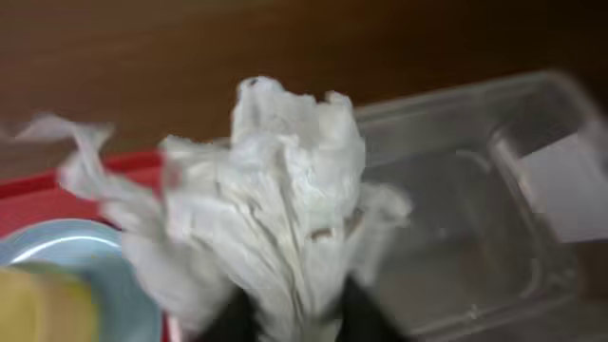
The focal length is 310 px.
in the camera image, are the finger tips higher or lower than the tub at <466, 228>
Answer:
lower
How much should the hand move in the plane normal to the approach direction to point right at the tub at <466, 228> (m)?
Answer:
right by 0.160 m; down by 0.104 m
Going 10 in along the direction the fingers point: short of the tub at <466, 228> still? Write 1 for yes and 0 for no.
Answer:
0
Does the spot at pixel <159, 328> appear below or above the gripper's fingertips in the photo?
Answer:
below
